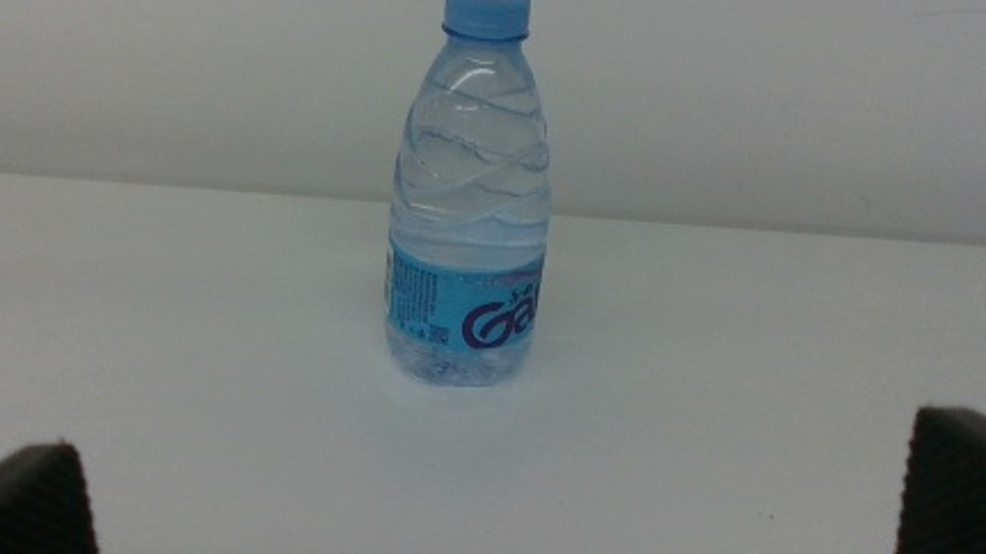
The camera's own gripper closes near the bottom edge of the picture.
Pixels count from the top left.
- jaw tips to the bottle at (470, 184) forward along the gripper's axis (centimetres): 27
